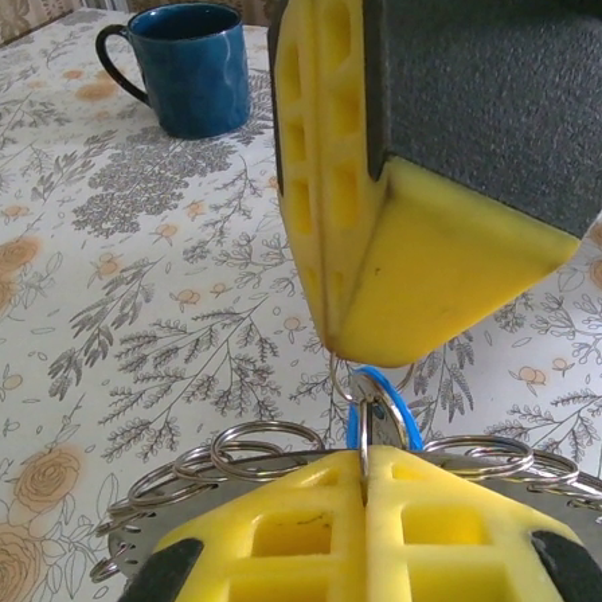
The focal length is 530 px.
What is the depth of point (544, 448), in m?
0.248
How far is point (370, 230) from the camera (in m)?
0.071
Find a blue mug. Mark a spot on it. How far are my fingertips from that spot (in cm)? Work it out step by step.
Where the fingertips would meet: at (366, 475), depth ≈ 9.4 cm
Blue mug: at (188, 45), depth ≈ 38.3 cm
Ahead = object depth - fingertip depth = 38.3 - 9.4 = 28.9 cm
Right of the fingertips ≈ -12.5 cm
Down from the fingertips ≈ -21.1 cm
Straight-line distance = sqrt(ahead^2 + right^2 + down^2) = sqrt(28.9^2 + (-12.5)^2 + (-21.1)^2) = 37.9 cm
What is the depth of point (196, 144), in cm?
44.1
